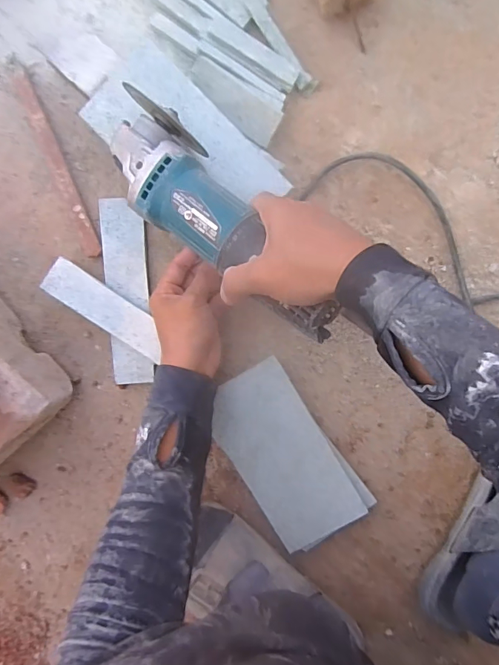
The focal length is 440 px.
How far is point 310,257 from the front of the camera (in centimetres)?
28.5

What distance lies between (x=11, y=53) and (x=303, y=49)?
31.3 centimetres

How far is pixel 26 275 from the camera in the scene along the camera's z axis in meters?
0.49

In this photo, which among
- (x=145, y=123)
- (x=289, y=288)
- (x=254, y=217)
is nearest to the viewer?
(x=289, y=288)

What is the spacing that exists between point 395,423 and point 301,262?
279 millimetres

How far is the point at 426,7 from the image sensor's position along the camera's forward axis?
1.568 feet

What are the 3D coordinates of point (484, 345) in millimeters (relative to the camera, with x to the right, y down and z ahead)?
(128, 8, 242)

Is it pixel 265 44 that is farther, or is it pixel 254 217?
pixel 265 44

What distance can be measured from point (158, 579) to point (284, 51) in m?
0.51

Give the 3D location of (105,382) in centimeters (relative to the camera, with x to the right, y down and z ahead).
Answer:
(-16.6, 5.8, 49.7)

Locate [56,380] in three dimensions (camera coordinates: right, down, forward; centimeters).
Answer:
(-20.2, 5.2, 45.2)

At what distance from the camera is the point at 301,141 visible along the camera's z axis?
482 mm

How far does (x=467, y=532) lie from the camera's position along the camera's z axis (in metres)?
0.46

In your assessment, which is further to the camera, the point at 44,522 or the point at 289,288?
the point at 44,522

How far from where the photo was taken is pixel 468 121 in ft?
1.58

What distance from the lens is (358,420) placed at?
0.49 m

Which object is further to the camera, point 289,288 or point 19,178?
point 19,178

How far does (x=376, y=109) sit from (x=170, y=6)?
239 millimetres

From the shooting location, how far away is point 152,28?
47.5cm

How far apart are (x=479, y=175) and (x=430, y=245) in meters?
0.09

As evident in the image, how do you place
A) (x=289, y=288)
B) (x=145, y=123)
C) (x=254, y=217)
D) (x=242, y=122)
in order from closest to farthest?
(x=289, y=288)
(x=254, y=217)
(x=145, y=123)
(x=242, y=122)

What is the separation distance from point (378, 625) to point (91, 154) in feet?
2.06

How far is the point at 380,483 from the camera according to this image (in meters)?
0.49
